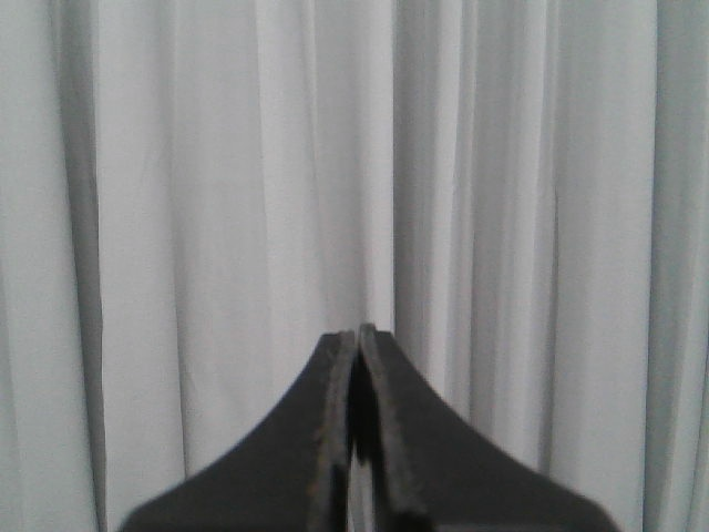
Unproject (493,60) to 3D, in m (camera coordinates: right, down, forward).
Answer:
(0.168, -0.220, 0.664)

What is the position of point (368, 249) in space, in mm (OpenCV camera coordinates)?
(15, 10, 631)

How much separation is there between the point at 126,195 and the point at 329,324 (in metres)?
0.264

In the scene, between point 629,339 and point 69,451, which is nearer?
point 69,451

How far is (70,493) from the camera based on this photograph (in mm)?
592

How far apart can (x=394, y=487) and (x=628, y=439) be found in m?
0.716

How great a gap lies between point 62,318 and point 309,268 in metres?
0.266

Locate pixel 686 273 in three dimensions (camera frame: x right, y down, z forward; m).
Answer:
(0.410, 0.039, 0.679)

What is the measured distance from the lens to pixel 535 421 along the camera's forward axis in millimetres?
676

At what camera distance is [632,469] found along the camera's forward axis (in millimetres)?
666

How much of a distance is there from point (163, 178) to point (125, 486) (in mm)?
334

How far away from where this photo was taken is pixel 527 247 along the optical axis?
648mm

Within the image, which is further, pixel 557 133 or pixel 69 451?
pixel 557 133

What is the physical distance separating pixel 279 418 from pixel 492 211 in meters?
0.622

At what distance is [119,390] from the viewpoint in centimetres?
58.3

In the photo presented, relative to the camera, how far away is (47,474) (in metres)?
0.586

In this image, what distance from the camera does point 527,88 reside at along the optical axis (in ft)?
2.110

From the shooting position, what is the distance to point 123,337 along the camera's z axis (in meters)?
0.582

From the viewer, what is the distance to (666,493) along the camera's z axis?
68.2cm

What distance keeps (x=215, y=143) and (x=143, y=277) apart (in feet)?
0.547

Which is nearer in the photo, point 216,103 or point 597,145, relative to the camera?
point 216,103
